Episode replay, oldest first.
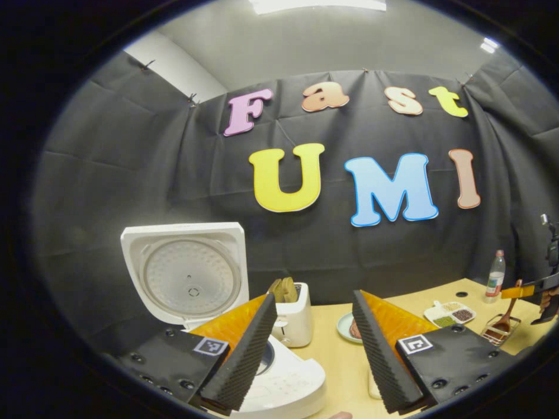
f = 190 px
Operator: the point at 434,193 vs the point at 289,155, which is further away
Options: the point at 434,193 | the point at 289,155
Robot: the point at 289,155
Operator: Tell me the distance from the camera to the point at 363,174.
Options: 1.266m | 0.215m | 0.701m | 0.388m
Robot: 0.701m
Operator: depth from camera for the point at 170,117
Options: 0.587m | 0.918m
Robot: 0.918m
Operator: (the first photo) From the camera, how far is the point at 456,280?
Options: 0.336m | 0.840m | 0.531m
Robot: 0.531m
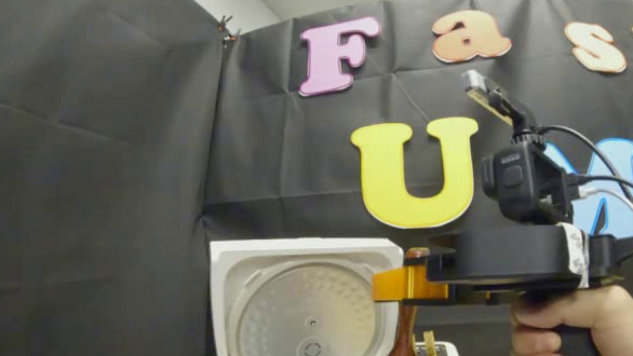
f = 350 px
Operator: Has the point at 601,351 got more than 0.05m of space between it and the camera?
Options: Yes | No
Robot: Yes
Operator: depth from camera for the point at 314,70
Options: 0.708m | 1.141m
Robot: 1.141m
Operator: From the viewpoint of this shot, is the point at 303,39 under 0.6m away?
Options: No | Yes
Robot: No
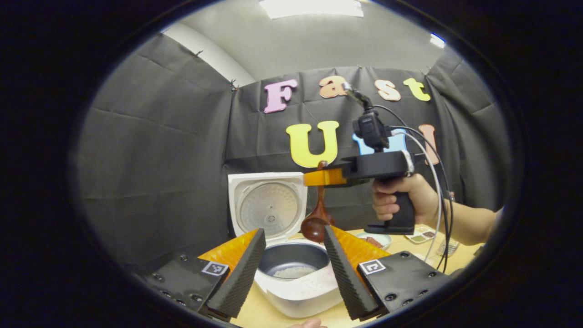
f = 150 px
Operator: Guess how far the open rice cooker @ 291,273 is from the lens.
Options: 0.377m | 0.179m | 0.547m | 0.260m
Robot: 0.377m
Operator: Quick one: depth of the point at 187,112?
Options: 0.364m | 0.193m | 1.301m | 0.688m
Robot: 0.688m
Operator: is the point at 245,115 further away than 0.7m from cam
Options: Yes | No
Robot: Yes
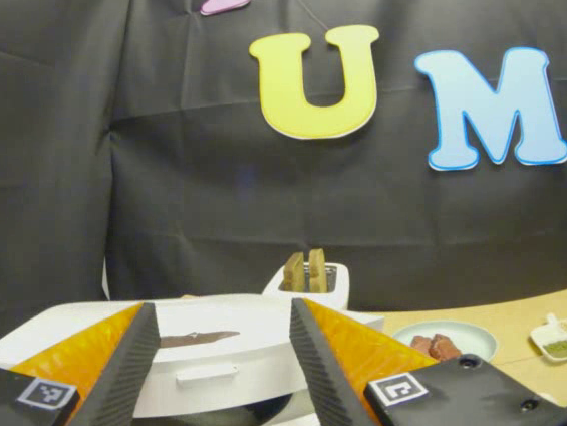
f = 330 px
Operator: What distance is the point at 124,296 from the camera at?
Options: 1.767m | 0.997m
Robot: 0.997m
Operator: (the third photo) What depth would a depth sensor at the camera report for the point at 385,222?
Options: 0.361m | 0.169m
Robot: 0.169m
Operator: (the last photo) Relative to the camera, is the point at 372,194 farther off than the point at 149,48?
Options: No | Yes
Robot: No
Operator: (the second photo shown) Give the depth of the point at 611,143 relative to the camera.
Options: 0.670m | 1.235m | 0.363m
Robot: 0.670m
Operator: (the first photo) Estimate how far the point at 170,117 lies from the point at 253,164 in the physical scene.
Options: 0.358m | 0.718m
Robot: 0.718m
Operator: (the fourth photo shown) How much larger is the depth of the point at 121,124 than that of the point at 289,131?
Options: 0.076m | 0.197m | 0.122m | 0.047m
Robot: 0.122m
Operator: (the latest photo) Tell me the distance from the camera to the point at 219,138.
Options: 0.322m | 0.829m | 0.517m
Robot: 0.829m
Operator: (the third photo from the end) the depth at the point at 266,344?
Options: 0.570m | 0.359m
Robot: 0.359m
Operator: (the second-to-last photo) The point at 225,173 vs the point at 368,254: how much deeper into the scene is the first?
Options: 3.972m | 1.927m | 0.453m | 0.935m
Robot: 0.935m
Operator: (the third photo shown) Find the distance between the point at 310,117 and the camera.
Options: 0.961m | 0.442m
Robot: 0.961m
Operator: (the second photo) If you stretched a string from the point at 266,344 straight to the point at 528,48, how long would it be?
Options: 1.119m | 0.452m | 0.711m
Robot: 1.119m
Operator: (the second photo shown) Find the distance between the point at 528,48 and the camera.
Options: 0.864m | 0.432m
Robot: 0.864m
